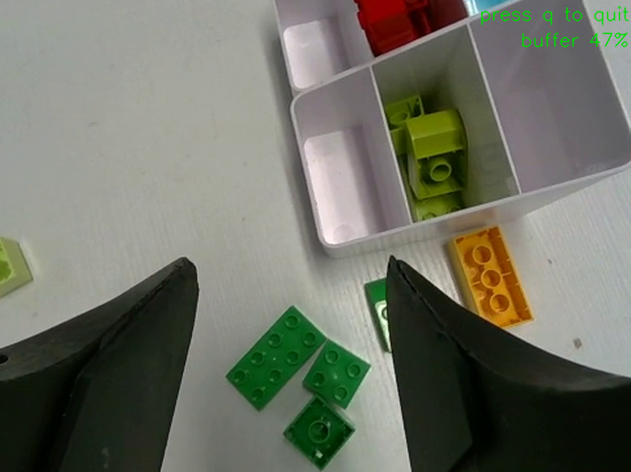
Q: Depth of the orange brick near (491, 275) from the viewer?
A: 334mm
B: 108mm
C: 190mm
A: A
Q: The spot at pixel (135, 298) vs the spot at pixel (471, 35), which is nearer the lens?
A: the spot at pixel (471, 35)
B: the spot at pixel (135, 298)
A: B
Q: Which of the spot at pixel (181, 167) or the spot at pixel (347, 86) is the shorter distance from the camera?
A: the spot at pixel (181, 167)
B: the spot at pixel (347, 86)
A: B
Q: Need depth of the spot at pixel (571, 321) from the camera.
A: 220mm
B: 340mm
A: B
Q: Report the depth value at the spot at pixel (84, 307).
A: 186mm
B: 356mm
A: B
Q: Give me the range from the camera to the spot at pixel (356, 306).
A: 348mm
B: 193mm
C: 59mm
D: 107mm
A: A
